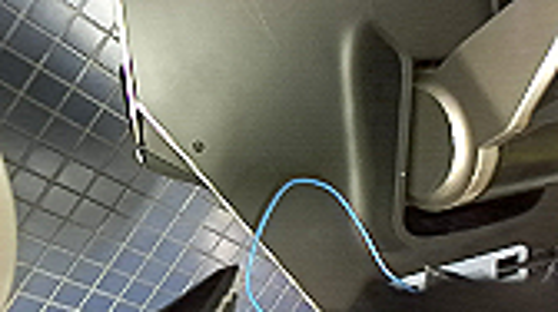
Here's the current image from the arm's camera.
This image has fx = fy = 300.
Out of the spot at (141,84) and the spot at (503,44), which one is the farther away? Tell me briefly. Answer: The farther one is the spot at (141,84).
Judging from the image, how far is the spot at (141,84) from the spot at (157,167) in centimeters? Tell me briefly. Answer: That's roughly 12.1 cm.
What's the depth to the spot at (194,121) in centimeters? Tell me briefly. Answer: That's 24.5 cm.
